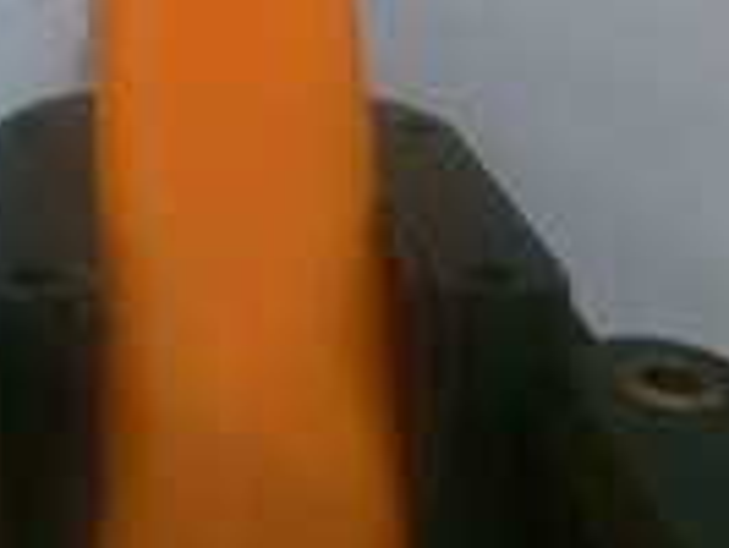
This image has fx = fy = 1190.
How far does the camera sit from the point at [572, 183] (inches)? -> ~8.1 in
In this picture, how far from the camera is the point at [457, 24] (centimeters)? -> ~21.8 cm
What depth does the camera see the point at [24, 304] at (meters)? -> ~0.076 m
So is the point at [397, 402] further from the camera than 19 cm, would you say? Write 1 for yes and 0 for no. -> 0
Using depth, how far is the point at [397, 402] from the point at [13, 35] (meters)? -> ~0.144 m
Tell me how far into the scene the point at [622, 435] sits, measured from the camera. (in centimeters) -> ~7.1 cm
